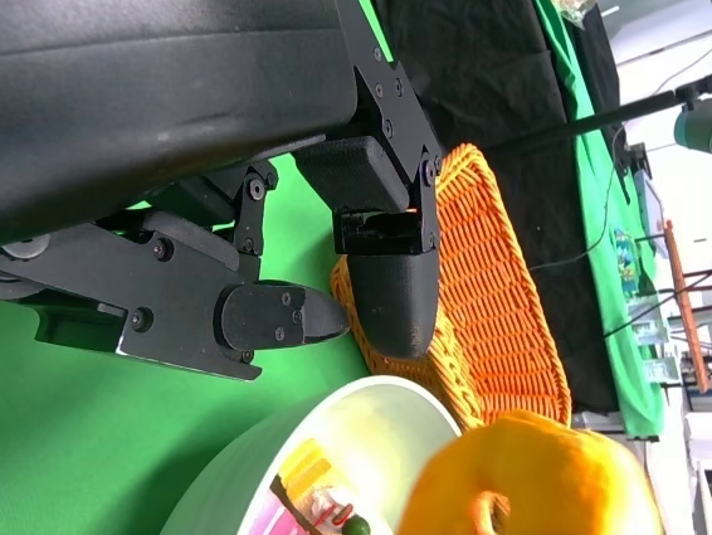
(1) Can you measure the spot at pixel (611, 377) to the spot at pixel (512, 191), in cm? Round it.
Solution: 42
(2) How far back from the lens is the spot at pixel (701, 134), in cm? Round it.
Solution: 125
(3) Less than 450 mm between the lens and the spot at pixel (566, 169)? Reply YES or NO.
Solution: NO
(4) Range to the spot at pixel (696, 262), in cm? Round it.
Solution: 181
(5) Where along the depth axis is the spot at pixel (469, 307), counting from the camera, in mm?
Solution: 459
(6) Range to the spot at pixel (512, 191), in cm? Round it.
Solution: 85
